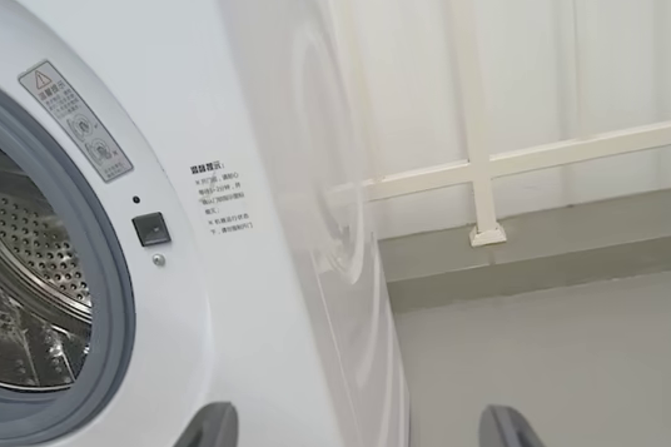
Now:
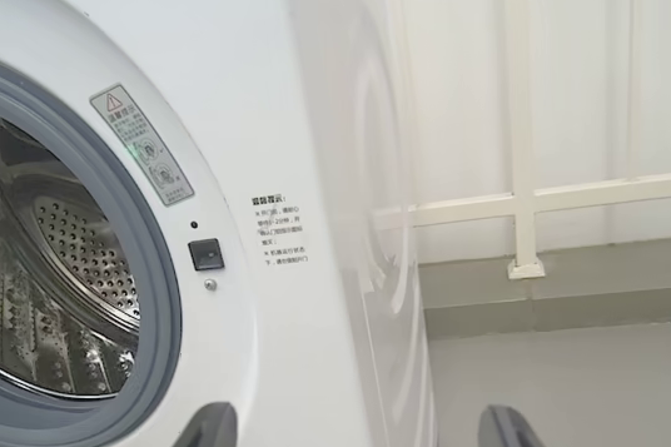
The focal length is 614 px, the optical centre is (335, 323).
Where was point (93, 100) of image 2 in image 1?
[21, 79]
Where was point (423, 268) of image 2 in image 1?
[384, 242]
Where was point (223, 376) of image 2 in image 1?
[181, 352]
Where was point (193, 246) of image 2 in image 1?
[137, 221]
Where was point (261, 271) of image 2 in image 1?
[207, 240]
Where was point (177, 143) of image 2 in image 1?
[111, 117]
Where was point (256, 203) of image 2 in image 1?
[195, 172]
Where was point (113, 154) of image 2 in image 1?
[48, 134]
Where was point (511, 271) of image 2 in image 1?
[473, 238]
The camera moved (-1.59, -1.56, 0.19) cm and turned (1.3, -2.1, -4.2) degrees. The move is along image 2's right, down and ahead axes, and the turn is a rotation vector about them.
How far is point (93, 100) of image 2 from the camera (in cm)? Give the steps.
In image 1: (21, 79)
Lens distortion: small
Corrected for the turn = (21, 79) rotated by (-1.3, 2.1, 4.2) degrees = (69, 78)
Parallax in x = 69 - 93 = -24 px
Pixels from centre = 69 - 335 = -266 px
Depth = (focal length × move right - pixels from centre × move ahead) / parallax = (614 × (-1.59) - (-266) × 0.19) / (-24) = (-976.26 - (-50.54)) / (-24) = -925.72 / (-24) = 38.6 cm
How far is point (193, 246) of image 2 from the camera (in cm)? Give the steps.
In image 1: (137, 221)
Lens distortion: small
Corrected for the turn = (137, 221) rotated by (-1.3, 2.1, 4.2) degrees = (170, 223)
Parallax in x = 170 - 193 = -23 px
Pixels from centre = 170 - 335 = -165 px
Depth = (focal length × move right - pixels from centre × move ahead) / parallax = (614 × (-1.59) - (-165) × 0.19) / (-23) = (-976.26 - (-31.35)) / (-23) = -944.91 / (-23) = 41.1 cm
